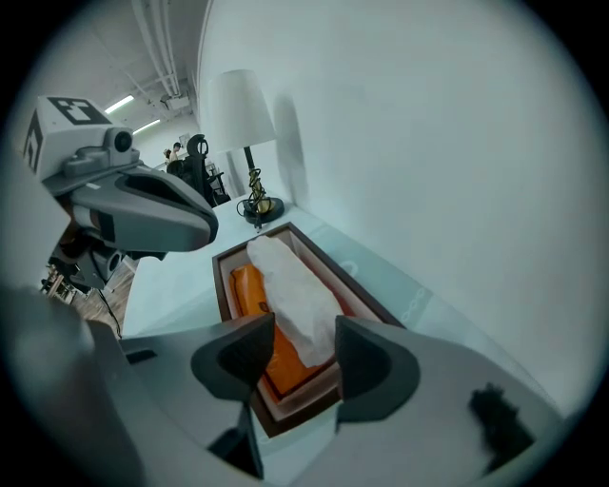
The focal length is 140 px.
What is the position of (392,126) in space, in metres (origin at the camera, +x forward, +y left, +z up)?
(0.145, -0.118, 0.158)

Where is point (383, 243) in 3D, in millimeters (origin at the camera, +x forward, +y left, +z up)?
(254, -149, -3)

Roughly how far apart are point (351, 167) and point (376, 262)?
7.34 inches

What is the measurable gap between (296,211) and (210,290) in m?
0.316

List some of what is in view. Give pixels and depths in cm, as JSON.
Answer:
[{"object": "tissue", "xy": [290, 285], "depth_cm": 13.4}]

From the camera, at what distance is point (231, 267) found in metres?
0.182

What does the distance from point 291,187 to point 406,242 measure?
36.5 cm

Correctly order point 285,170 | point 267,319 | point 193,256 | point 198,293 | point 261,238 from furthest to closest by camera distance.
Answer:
point 285,170
point 193,256
point 198,293
point 261,238
point 267,319

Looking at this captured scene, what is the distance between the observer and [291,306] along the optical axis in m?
0.114

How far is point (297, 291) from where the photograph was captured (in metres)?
0.131

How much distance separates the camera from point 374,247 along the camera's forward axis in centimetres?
27.8

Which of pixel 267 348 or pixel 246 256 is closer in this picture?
pixel 267 348

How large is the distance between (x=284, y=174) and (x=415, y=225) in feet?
1.329

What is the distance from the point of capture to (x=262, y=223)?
40.8 cm

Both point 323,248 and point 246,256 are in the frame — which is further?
point 323,248

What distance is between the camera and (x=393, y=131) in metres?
0.149

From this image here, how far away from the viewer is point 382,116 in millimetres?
148

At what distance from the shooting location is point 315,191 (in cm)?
35.7
